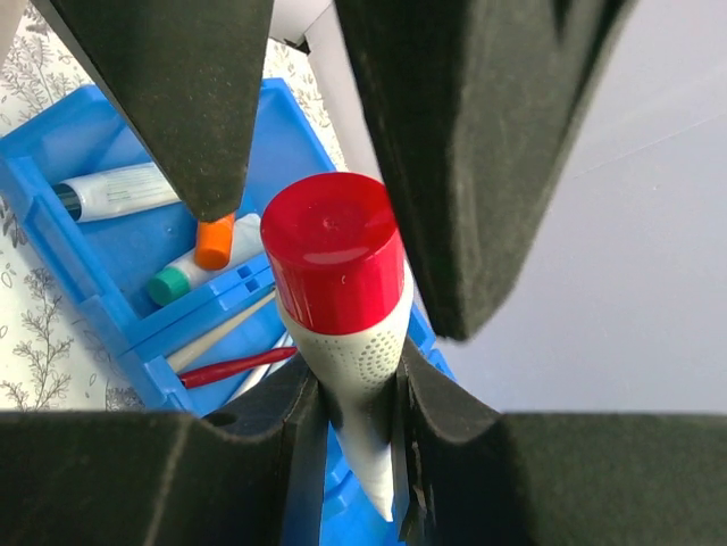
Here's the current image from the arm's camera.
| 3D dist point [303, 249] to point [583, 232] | 20.3 inches |
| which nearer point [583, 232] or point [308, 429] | point [308, 429] |
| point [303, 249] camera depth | 3.0 inches |
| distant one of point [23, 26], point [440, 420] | point [23, 26] |
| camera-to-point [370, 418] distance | 4.5 inches |
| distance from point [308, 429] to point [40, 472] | 2.1 inches |
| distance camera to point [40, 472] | 1.3 inches |
